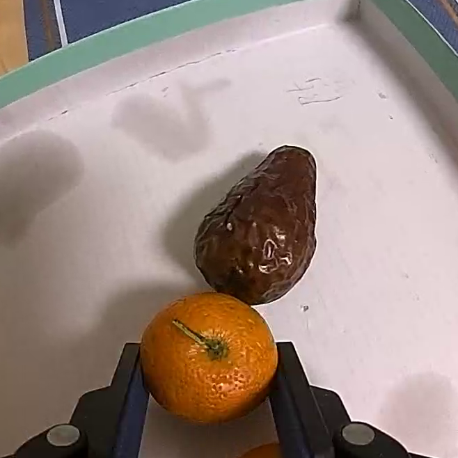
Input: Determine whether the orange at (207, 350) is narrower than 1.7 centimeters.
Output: No
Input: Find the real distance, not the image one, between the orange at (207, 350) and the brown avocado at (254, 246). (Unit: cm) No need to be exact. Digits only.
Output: 3
